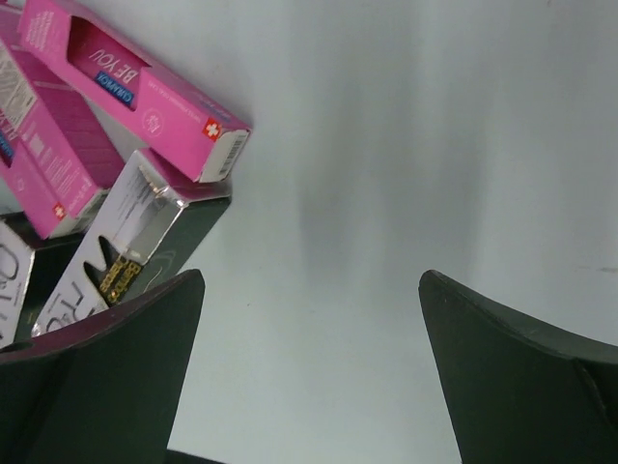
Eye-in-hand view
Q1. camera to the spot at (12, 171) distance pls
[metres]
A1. 0.27 m from the camera.

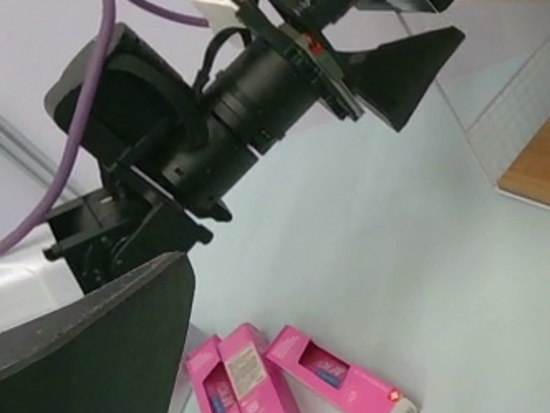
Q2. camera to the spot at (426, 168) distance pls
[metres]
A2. 0.70 m from the camera.

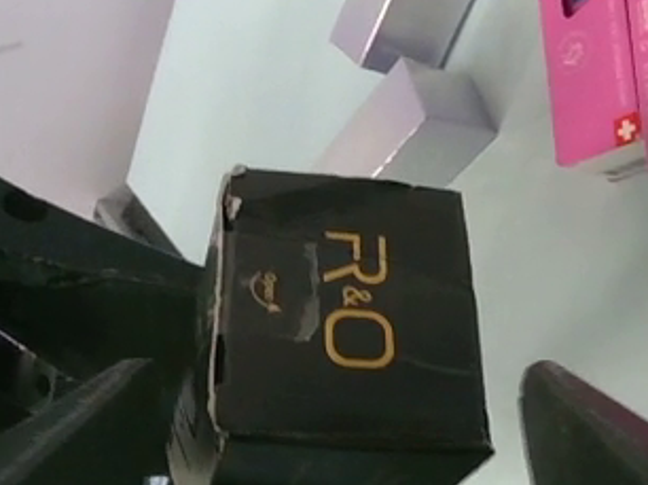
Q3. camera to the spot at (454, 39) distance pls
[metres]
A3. 0.40 m from the camera.

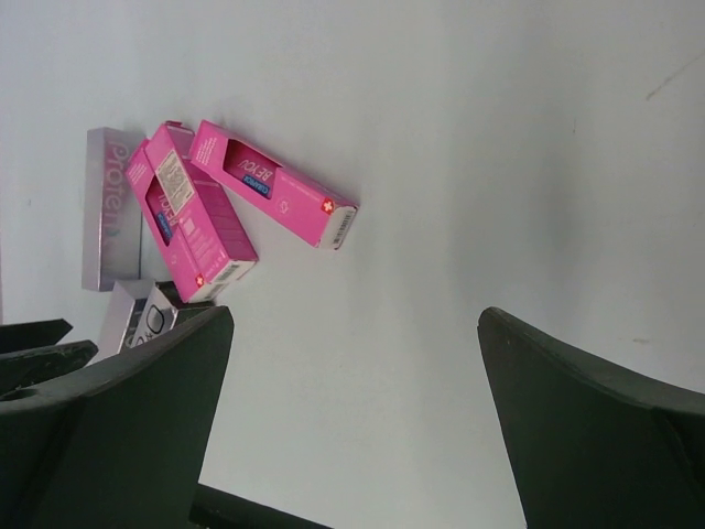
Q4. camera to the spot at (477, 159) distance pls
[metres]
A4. 0.28 m from the camera.

